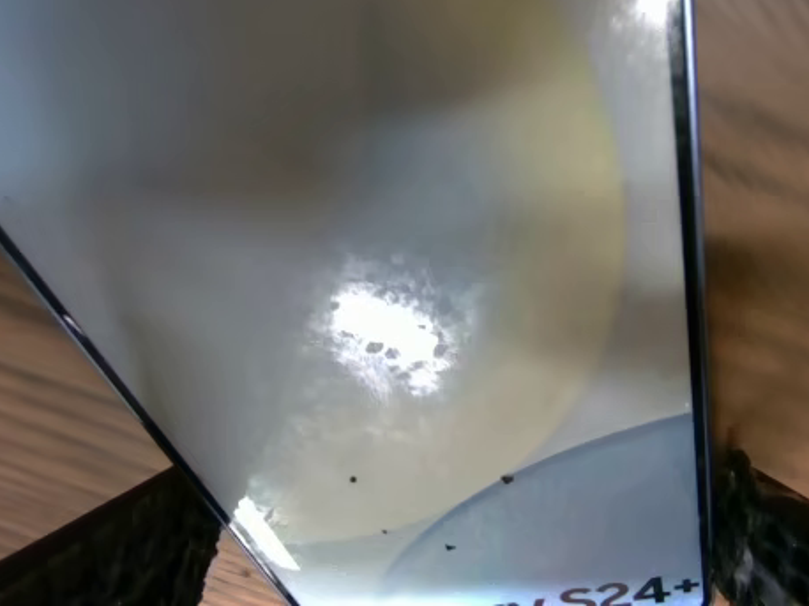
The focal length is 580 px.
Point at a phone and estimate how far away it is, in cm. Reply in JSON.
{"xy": [327, 181], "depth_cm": 6.9}
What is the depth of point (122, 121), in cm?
6.5
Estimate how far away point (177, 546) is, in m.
0.084
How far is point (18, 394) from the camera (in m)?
0.086
